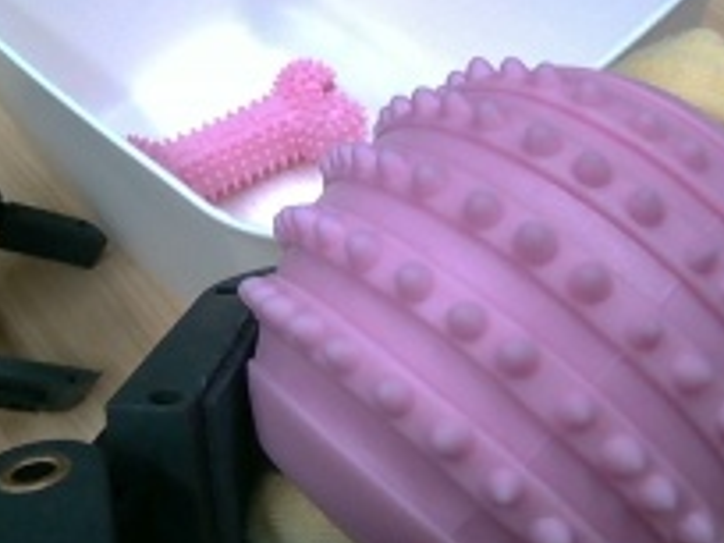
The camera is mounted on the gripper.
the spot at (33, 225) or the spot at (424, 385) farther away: the spot at (33, 225)
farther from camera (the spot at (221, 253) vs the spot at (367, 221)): the spot at (221, 253)
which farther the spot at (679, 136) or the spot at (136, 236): the spot at (136, 236)
